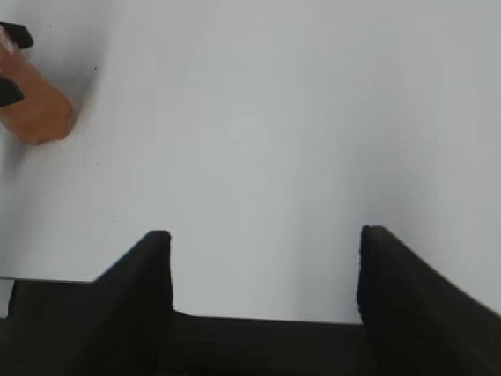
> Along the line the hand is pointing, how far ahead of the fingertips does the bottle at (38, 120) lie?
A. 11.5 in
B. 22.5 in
A
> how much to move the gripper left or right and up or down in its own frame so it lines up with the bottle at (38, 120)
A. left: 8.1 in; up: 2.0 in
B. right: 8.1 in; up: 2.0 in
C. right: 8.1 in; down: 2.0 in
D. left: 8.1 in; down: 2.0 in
D
